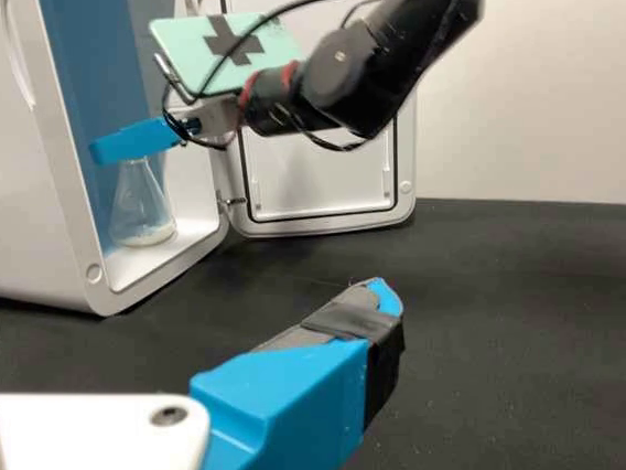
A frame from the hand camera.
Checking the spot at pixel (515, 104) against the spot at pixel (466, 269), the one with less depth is the spot at pixel (466, 269).
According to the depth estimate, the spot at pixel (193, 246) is 55.4 centimeters from the camera.
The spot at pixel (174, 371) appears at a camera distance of 36.5 centimeters.
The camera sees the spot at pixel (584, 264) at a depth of 48.9 centimeters.
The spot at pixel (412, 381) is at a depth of 33.3 centimeters.
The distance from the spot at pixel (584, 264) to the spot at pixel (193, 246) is 40.5 centimeters.
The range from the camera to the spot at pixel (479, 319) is 40.4 centimeters.
